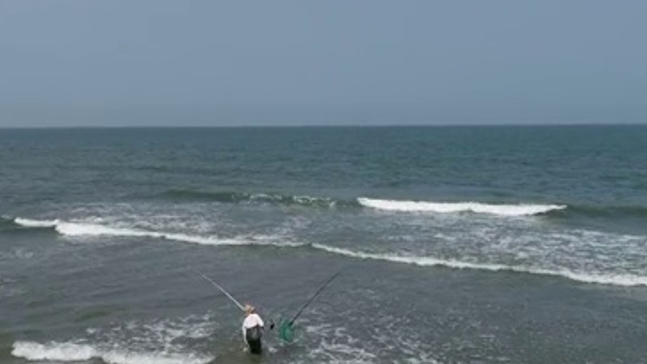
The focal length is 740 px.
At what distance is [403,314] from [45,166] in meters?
53.5

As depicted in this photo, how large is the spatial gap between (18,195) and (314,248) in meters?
23.5

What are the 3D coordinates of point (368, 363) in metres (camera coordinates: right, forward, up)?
(0.85, 14.47, -3.47)

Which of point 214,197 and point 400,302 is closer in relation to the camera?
point 400,302

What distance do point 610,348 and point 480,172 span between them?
39.7m

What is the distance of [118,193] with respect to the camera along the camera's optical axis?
41.7 meters

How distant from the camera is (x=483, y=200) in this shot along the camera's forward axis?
3712 centimetres

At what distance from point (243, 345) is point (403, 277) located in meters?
6.90

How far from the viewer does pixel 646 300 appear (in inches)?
728

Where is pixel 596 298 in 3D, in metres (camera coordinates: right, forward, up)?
(6.73, 18.65, -2.87)

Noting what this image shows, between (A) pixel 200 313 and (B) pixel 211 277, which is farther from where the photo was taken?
(B) pixel 211 277

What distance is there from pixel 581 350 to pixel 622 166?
153 ft

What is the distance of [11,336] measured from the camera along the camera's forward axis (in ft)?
52.0

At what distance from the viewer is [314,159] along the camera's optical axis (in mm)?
70321

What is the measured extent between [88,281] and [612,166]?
1866 inches

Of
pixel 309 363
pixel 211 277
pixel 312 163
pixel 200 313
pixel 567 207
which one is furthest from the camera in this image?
pixel 312 163

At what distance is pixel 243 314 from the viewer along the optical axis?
1743cm

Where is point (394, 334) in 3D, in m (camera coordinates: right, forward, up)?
(1.52, 16.15, -3.26)

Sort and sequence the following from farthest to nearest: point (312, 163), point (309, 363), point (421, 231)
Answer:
point (312, 163) → point (421, 231) → point (309, 363)

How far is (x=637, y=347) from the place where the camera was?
15271 millimetres

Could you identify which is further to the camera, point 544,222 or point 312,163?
point 312,163

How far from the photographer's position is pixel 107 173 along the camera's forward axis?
55.0m

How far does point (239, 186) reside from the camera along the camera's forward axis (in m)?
44.9
